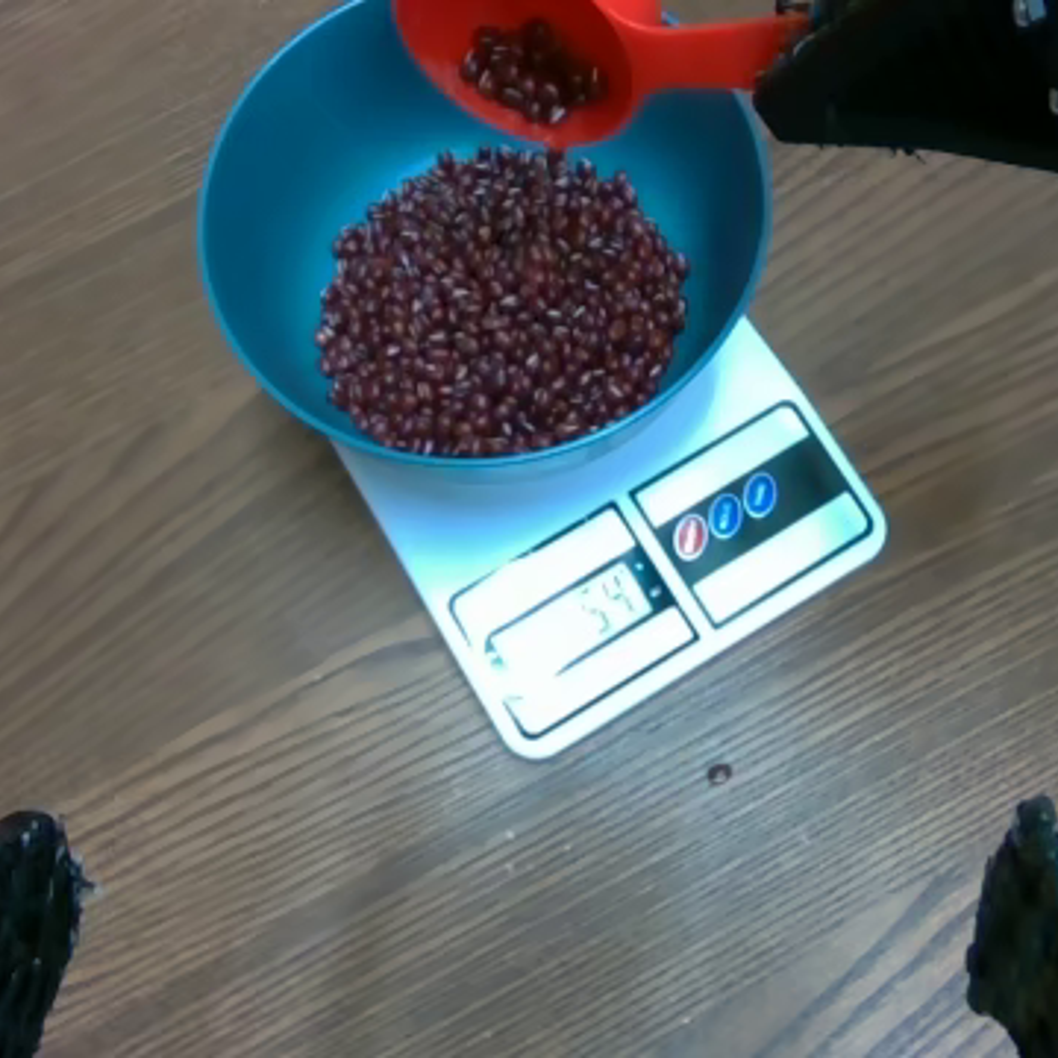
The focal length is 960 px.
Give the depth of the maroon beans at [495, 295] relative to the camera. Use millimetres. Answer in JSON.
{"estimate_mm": 316}
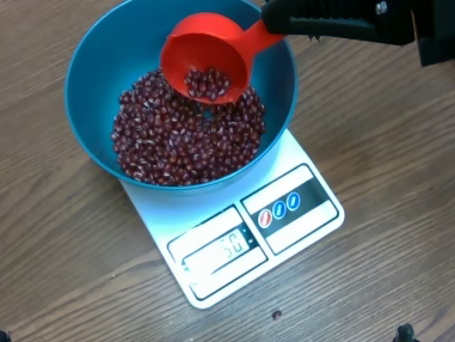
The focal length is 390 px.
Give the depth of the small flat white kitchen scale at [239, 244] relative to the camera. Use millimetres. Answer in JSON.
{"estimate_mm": 325}
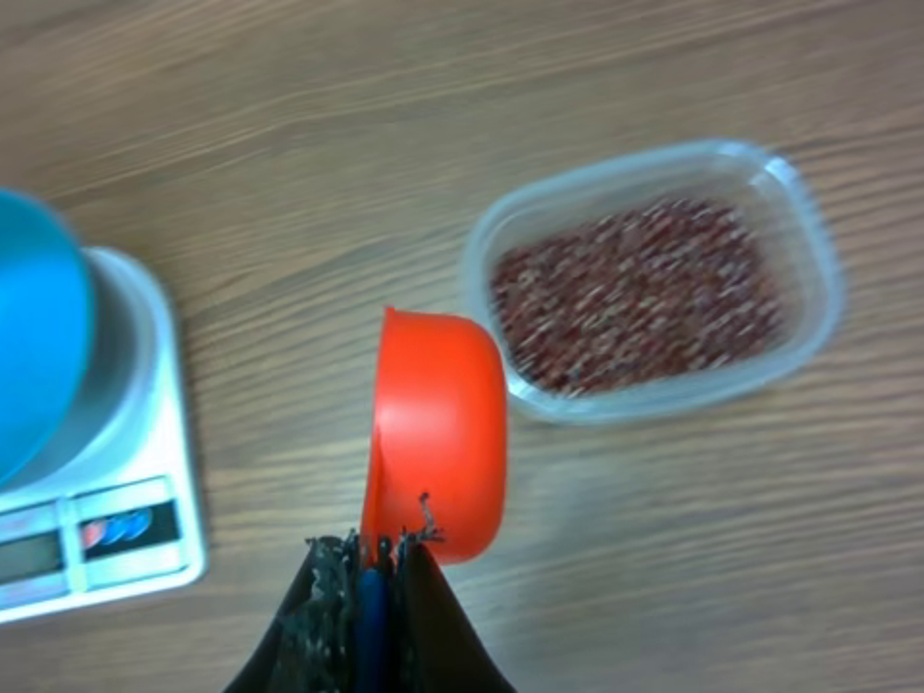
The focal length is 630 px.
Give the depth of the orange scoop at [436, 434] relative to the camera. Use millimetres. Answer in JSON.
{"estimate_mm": 122}
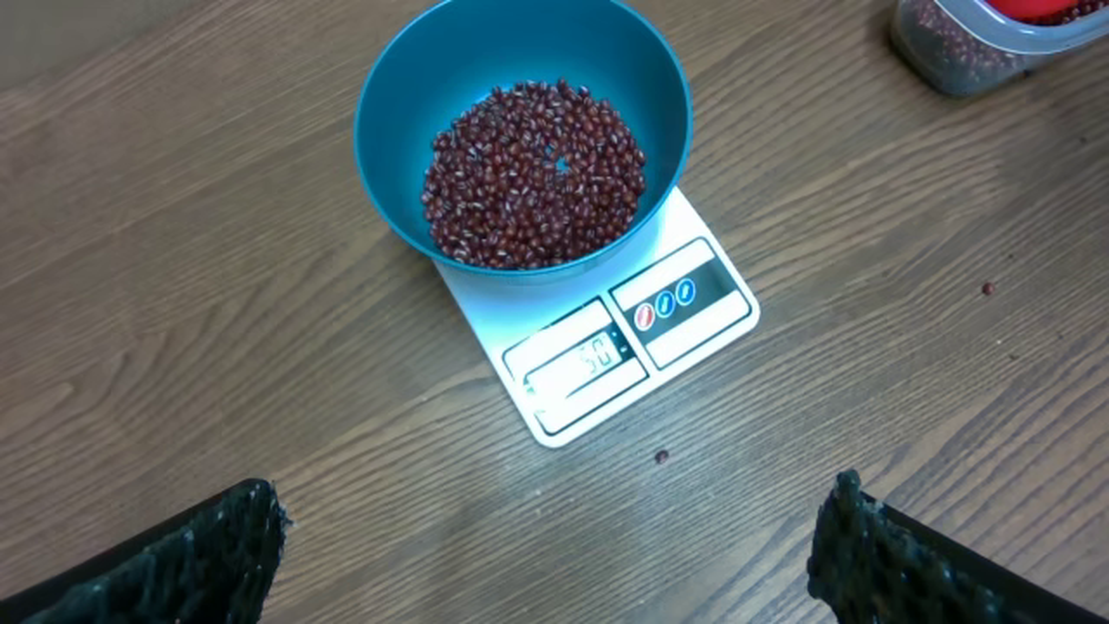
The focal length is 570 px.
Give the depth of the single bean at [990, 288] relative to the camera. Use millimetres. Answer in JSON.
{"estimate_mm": 341}
